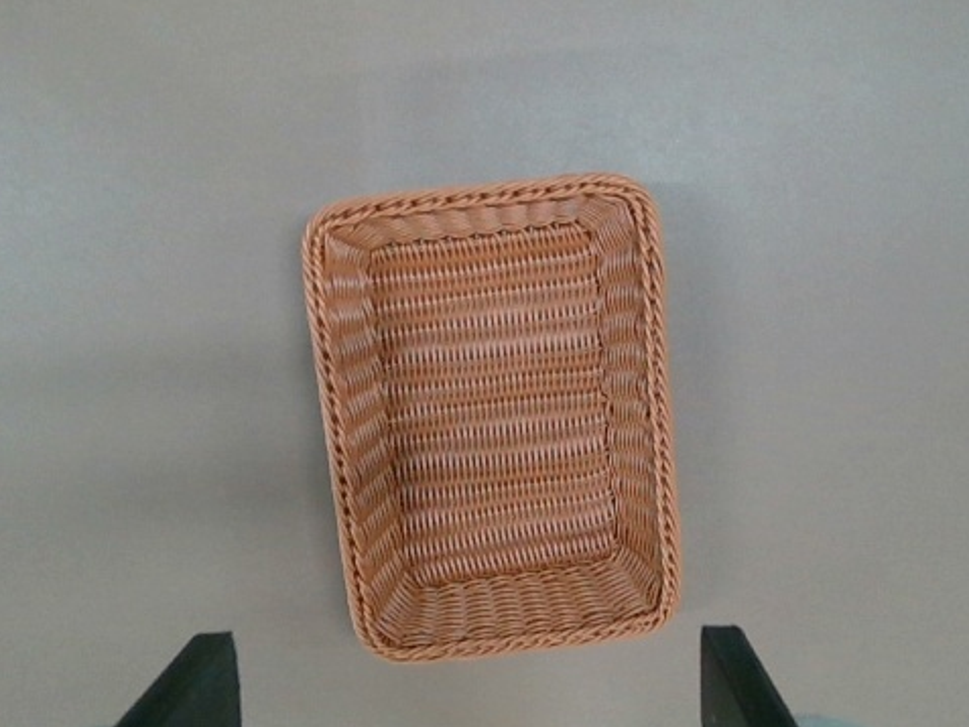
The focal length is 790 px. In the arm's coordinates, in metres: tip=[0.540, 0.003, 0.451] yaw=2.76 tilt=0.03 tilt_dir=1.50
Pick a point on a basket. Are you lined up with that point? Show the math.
Basket: at (488, 338)
Spot straight below the gripper: (497, 348)
Offset right in the image ~ -0.006 m
Offset up in the image ~ 0.007 m
Image right, in the arm's axes = (cos(yaw), sin(yaw)) = (cos(2.76), sin(2.76)) = (-0.928, 0.372)
Image up, in the arm's axes = (-sin(yaw), cos(yaw)) = (-0.372, -0.928)
Move = offset right * image right + offset up * image up = -0.006 * (-0.928, 0.372) + 0.007 * (-0.372, -0.928) = (0.003, -0.009) m
New position = tip + move = (0.540, 0.003) + (0.003, -0.009) = (0.543, -0.006) m
Length of the move = sqrt(0.003**2 + (-0.009)**2) = 0.009 m
Lined up (within 0.02 m)? 0.009 < 0.02, so yes
